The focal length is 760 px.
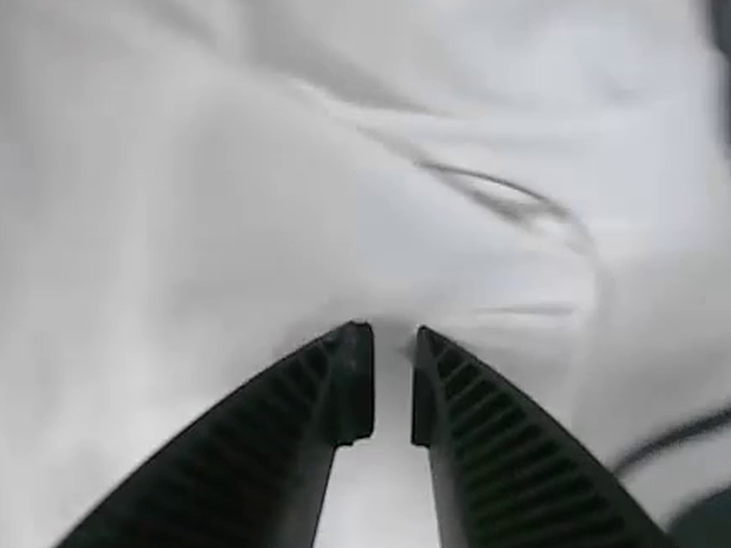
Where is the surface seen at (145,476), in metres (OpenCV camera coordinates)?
(-0.026, 0.024, 0.095)

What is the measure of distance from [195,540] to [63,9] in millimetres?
86

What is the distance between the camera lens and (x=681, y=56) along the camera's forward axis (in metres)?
0.126

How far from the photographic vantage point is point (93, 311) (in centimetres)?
15.0

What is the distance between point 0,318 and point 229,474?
0.253 feet

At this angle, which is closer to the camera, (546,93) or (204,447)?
(204,447)

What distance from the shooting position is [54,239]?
0.143 metres

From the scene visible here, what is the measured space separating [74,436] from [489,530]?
0.344ft

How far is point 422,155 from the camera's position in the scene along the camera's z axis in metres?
0.136

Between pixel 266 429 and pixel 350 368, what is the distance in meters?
0.020

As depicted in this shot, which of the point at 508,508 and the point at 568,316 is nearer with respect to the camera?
the point at 508,508

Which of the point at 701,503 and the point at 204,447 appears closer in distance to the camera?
the point at 204,447

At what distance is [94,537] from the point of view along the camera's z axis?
0.280 feet

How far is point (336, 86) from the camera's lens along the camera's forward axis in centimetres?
13.1

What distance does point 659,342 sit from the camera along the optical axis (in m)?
0.150

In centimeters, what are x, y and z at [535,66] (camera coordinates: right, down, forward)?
(2.9, -3.6, 12.9)

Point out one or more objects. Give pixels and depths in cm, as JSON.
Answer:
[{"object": "creased white shirt", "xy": [177, 155], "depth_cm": 13.6}]

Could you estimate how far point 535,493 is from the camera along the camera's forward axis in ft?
0.307
